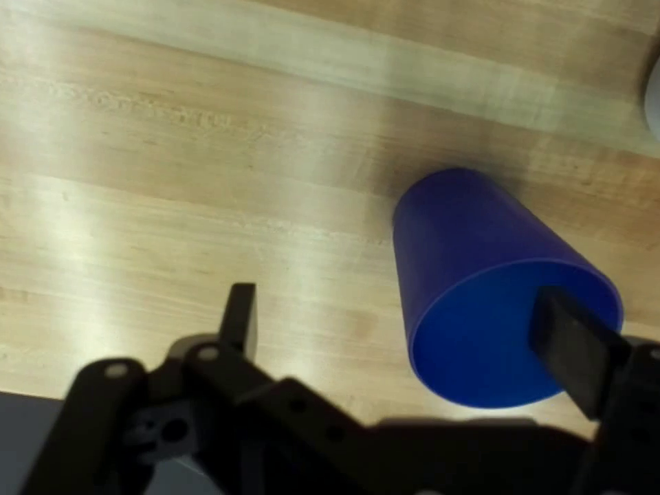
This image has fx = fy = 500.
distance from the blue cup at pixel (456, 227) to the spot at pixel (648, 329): 20.7 cm.
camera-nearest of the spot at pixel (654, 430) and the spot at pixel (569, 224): The spot at pixel (654, 430).
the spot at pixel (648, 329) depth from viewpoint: 33.6 cm.
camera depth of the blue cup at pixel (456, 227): 21.1 cm.
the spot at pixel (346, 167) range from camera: 26.3 cm.
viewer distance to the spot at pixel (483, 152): 26.2 cm.
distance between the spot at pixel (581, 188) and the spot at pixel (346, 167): 12.7 cm.
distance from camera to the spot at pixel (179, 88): 23.5 cm.
